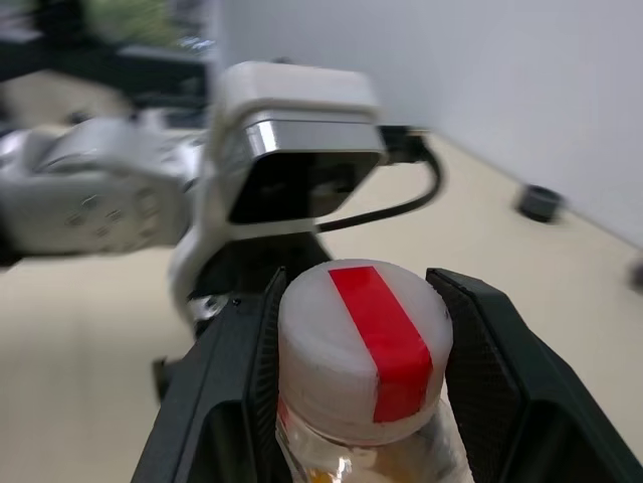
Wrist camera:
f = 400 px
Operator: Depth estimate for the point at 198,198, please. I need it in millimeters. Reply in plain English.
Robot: The estimated depth of the point at 198,198 from the camera is 143 mm.
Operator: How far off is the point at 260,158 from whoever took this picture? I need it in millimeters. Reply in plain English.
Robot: The point at 260,158 appears at a camera distance of 105 mm.
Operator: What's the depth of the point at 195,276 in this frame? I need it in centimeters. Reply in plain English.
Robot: The point at 195,276 sits 16.4 cm from the camera.
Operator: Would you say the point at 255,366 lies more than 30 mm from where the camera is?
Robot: Yep.
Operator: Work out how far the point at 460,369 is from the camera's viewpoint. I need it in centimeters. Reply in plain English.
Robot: Along the camera's viewing axis, the point at 460,369 is 8.1 cm out.
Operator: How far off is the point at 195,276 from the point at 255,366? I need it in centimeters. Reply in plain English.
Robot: As the crow flies, the point at 255,366 to the point at 195,276 is 10.6 cm.
